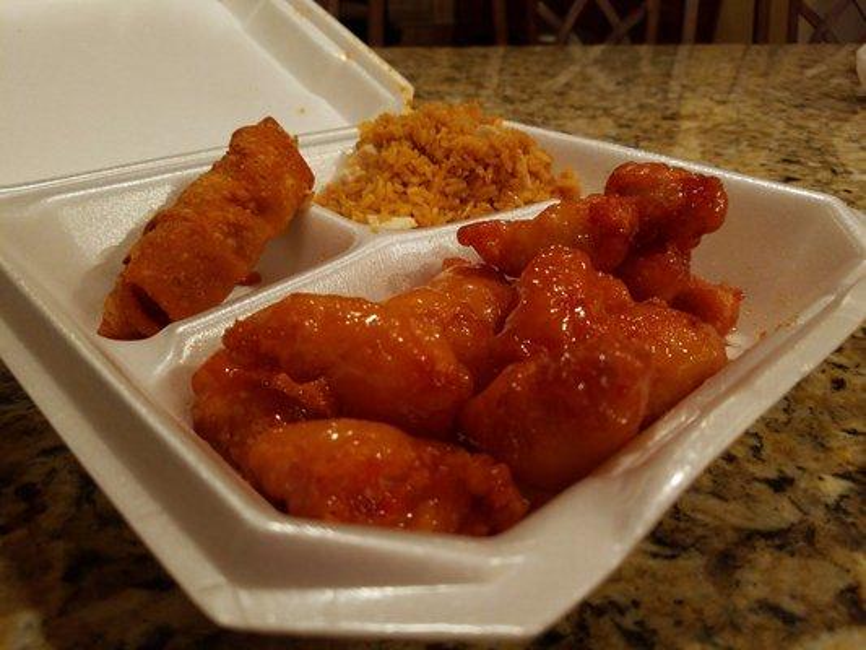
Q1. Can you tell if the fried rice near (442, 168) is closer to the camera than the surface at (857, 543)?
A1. nope

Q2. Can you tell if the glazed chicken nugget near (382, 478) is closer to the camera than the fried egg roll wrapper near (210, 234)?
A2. yep

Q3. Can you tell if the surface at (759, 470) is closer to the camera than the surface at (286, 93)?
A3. yep

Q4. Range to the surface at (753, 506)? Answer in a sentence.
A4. The camera is 325 millimetres from the surface at (753, 506).

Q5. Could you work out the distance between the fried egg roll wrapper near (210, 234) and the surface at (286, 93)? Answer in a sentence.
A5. That's roughly 194 millimetres.

